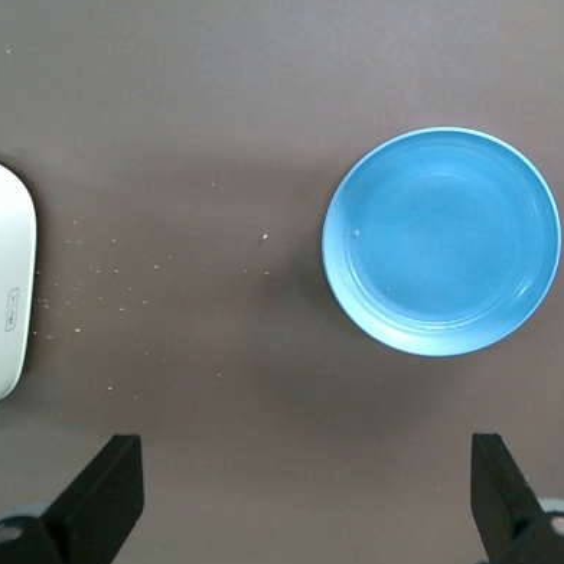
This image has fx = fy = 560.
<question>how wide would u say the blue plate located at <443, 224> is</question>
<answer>The blue plate located at <443, 224>: about 19.8 centimetres.</answer>
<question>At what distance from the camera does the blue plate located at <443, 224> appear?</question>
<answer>Somewhere near 48.2 centimetres.</answer>
